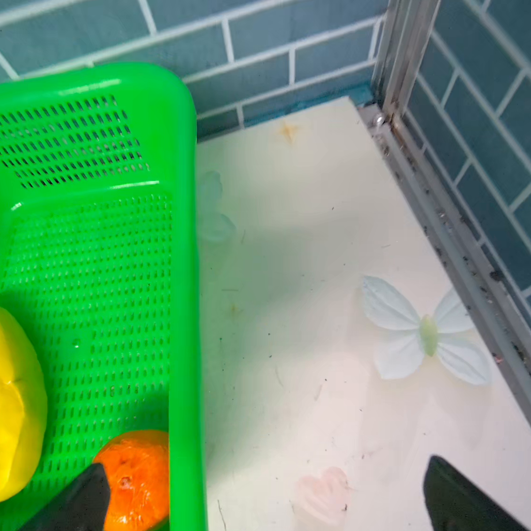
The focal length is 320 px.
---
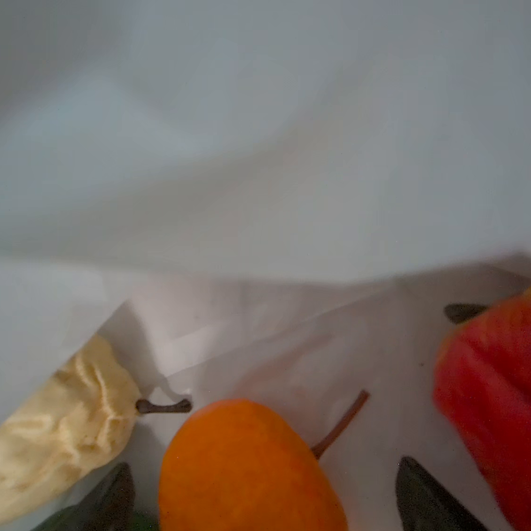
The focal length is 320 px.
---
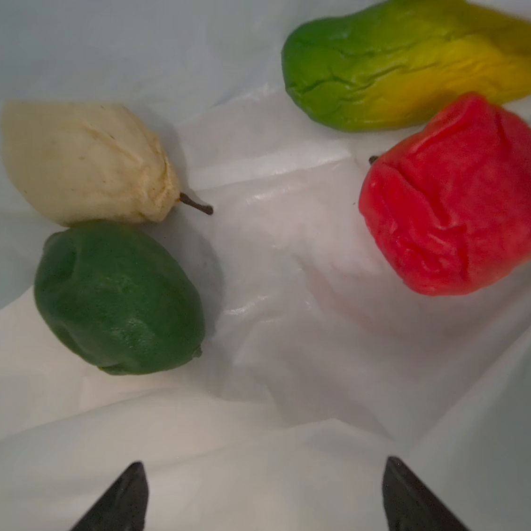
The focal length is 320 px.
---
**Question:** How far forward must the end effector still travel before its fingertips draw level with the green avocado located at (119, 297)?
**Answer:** 6.9 centimeters

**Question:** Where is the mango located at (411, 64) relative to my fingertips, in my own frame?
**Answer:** 6.9 centimeters to the right / 10.9 centimeters up / 10.4 centimeters forward

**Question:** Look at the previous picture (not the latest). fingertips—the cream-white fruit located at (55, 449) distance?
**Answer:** 7.0 centimeters

